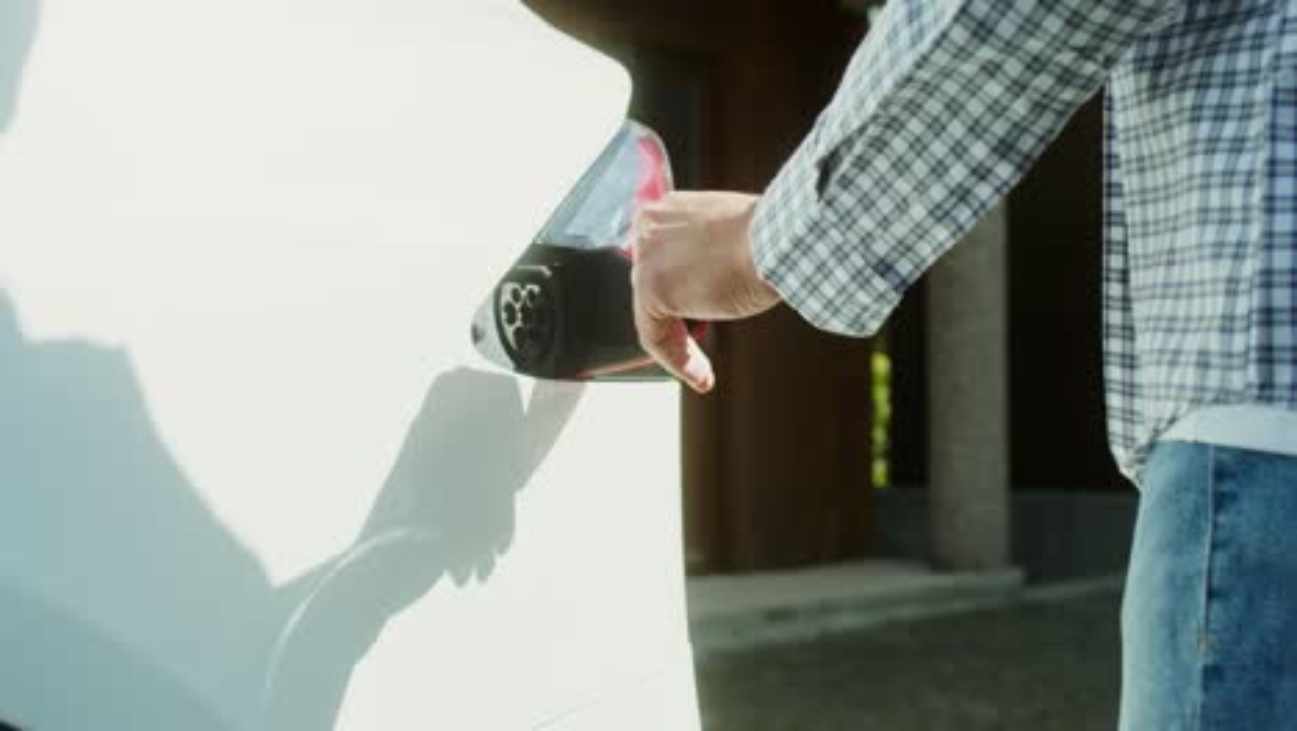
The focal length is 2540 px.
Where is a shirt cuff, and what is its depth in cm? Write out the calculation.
Pixel: (816, 253)
Edge pixels: (777, 175), (860, 336)
Span in pixels = sqrt((860 - 777)^2 + (336 - 175)^2) = 181 px
Physical span ≈ 12.1 cm
Depth = focal length * physical span / span in pixels = 2540 * 12.1 / 181 = 169.8 cm
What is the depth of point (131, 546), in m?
1.679
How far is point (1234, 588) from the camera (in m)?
1.522
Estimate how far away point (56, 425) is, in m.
1.658
